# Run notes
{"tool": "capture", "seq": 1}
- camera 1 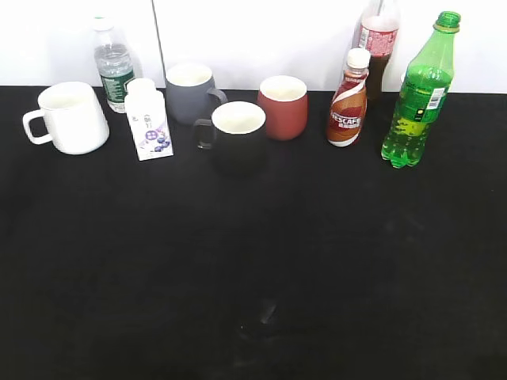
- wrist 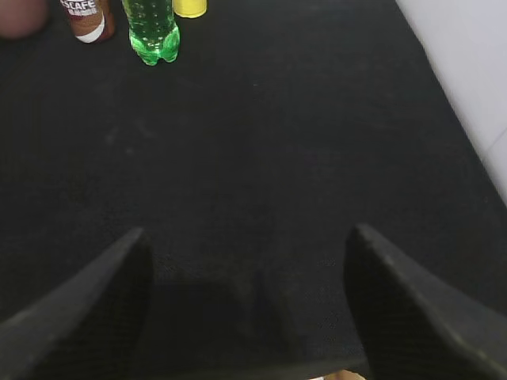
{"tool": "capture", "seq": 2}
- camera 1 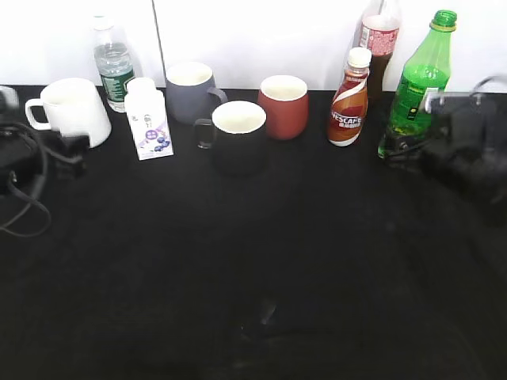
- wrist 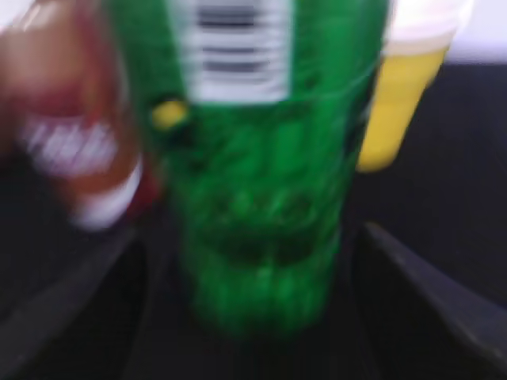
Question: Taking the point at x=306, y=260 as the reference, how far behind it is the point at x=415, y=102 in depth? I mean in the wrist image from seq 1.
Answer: ~4.3 inches

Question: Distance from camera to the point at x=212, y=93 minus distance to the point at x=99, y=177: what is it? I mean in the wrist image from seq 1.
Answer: ~2.7 inches

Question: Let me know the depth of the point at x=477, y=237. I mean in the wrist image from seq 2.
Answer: ~4.7 inches

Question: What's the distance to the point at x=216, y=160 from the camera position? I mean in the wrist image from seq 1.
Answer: ~14.7 inches

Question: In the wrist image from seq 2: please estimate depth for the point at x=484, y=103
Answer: ~6.2 inches

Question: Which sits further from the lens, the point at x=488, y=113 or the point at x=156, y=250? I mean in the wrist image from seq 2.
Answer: the point at x=488, y=113

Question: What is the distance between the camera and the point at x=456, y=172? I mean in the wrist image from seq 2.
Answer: ~5.3 inches

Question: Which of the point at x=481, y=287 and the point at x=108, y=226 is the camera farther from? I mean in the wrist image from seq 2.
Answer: the point at x=108, y=226

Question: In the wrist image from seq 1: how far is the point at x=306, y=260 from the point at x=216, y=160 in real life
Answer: ~5.1 inches

